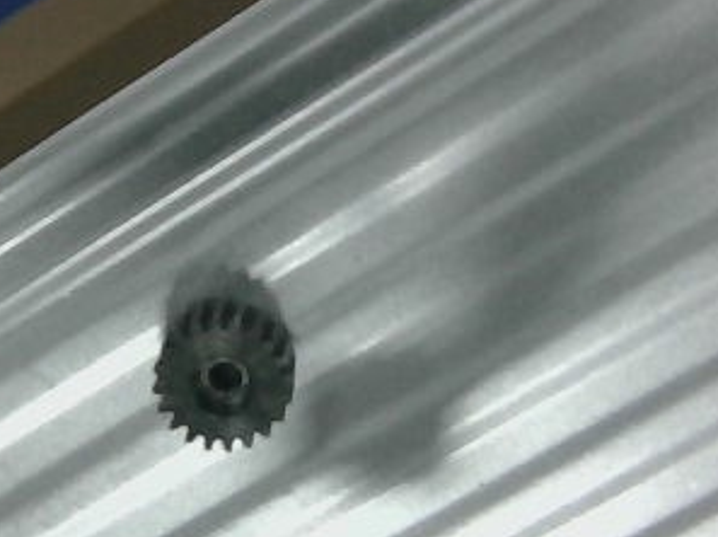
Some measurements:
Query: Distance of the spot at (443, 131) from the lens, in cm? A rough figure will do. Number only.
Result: 17
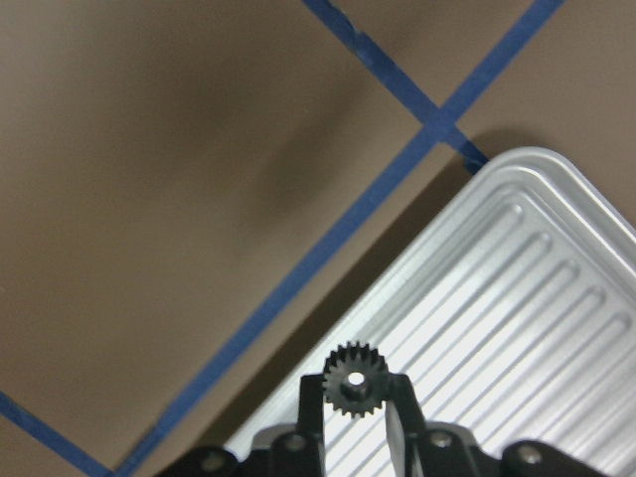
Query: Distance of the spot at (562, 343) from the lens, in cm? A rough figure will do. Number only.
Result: 23
